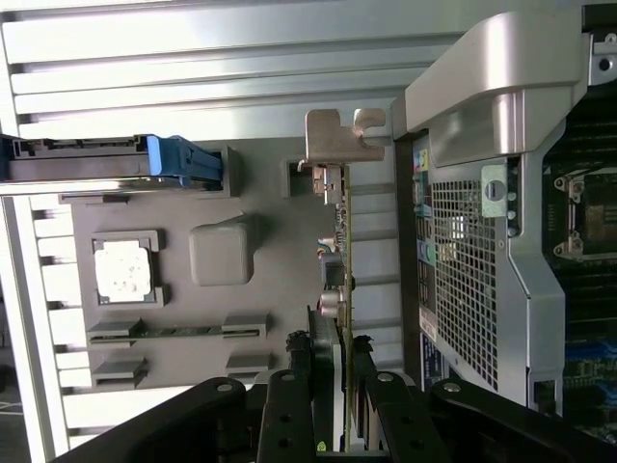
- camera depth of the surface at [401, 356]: 34 centimeters
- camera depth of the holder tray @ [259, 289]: 33 centimeters
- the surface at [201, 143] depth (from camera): 32 centimeters
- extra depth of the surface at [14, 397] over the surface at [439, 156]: 96 centimeters
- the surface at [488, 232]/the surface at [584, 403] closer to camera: the surface at [488, 232]
